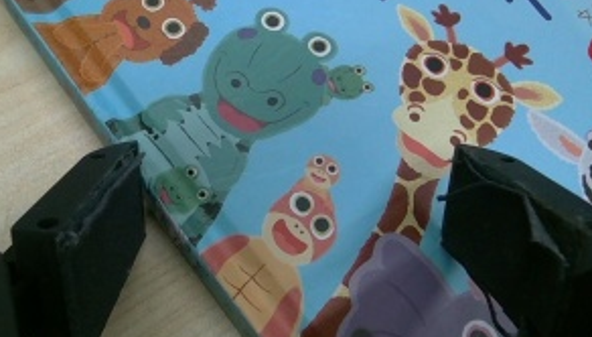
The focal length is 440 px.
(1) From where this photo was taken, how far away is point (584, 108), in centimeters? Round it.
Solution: Approx. 13cm.
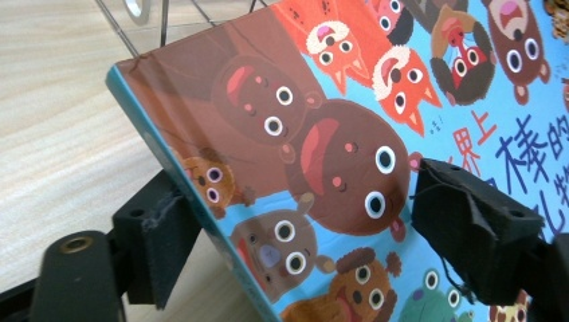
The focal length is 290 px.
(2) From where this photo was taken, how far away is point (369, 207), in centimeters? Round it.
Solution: Approx. 9cm.
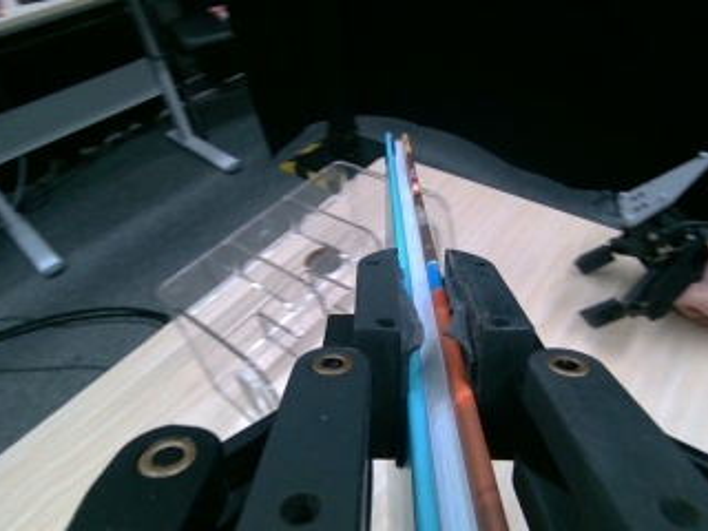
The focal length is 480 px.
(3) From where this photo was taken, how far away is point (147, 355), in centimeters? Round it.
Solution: Approx. 55cm.
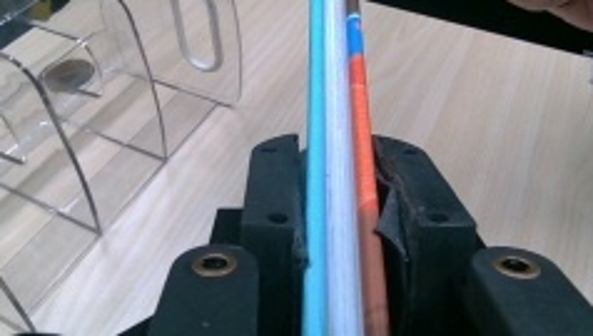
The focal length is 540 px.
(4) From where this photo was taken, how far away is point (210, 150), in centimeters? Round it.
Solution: Approx. 44cm.
